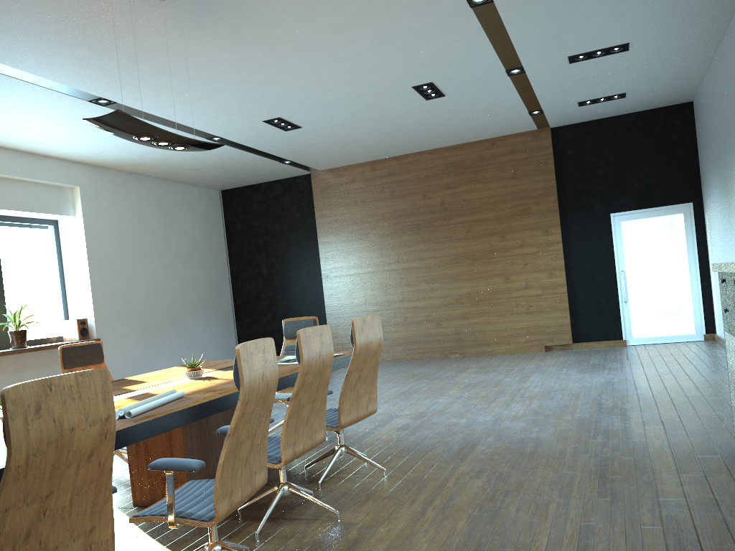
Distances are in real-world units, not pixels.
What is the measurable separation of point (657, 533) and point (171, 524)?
7.29 ft

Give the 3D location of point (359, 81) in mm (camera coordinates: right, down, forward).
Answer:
(-95, -2560, 7282)

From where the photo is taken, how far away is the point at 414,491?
158 inches

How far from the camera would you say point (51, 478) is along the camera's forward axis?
6.43 feet

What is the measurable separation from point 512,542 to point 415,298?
8498 millimetres

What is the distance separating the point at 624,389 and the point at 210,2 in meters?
5.38

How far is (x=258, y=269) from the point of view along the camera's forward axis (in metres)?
12.8

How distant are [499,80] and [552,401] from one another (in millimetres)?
3979

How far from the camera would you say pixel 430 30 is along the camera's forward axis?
606 cm

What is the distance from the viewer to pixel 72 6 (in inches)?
192

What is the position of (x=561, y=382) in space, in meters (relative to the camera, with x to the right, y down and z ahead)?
(2.30, 0.91, 7.53)

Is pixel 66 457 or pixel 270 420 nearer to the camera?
pixel 66 457

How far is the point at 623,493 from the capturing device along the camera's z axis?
358 cm

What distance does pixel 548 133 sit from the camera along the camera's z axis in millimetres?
10518

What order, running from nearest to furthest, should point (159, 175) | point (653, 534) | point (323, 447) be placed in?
point (653, 534), point (323, 447), point (159, 175)

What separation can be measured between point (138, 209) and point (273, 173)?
2.54 m

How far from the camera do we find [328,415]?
4.68m

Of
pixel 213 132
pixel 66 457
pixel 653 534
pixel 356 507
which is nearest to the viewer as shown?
pixel 66 457

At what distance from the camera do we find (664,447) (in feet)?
14.5

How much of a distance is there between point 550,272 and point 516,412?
199 inches

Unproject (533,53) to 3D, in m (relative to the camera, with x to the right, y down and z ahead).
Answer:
(1.82, -2.76, 6.98)

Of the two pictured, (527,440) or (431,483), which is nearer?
(431,483)

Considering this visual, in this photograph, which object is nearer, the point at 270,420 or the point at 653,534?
the point at 653,534
